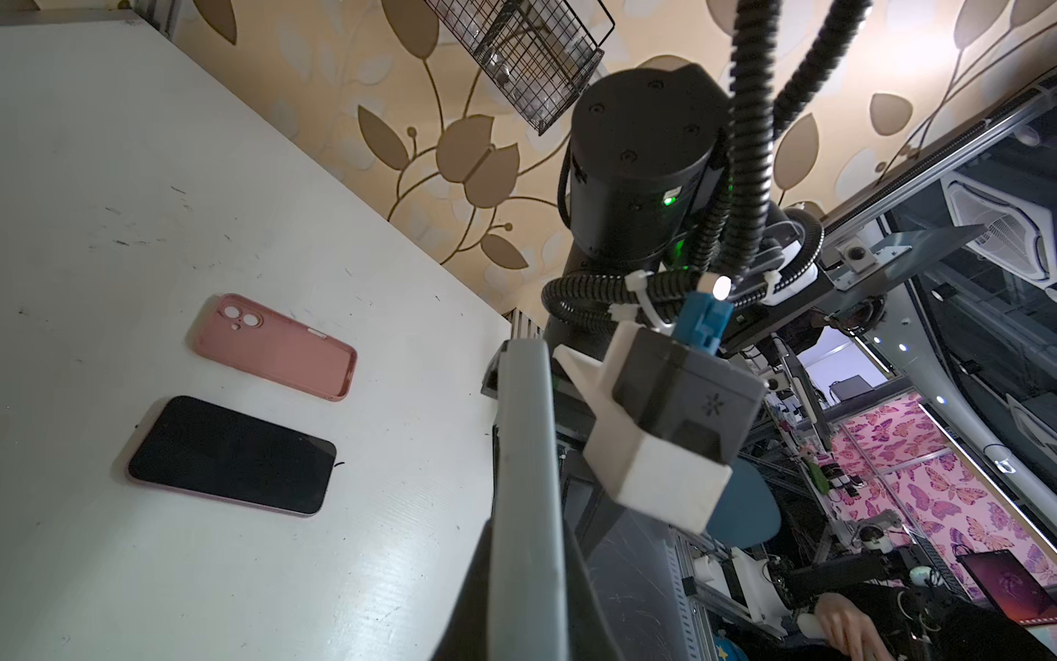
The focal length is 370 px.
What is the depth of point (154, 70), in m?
0.485
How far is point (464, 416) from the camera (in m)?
0.564
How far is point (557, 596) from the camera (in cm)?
5.8
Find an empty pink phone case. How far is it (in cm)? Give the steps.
Location: (279, 349)
Endpoints: (262, 378), (285, 316)
Size in pixels = sqrt((285 - 262)^2 + (378 - 316)^2) = 66 px
True size: about 7.6 cm
Depth = focal length * true size / size in pixels = 370 * 7.6 / 66 = 42.6 cm
